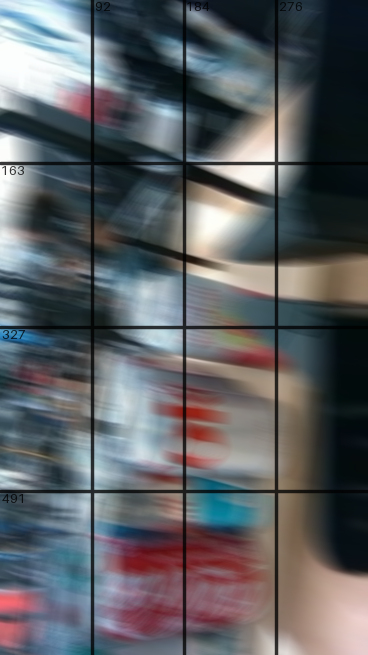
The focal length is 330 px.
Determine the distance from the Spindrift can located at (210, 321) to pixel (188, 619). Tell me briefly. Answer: Best guess: 0.216m.
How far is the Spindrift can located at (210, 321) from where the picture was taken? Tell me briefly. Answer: Its depth is about 0.256m.
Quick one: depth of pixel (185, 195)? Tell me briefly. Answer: Approximately 0.784m.
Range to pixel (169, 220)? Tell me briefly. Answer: 0.818m.
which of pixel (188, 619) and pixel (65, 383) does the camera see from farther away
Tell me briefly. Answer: Pixel (65, 383) sits farther back.
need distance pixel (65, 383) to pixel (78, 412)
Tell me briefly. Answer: The distance is about 0.326m.
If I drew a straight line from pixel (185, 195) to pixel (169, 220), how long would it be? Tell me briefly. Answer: Around 0.071m.
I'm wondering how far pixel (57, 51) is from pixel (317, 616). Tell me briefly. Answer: Straight line: 2.973m.
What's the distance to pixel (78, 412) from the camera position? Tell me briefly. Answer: Roughly 1.835m.
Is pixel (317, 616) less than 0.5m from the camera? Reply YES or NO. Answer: YES.
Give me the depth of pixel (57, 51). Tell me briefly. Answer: Around 2.182m.
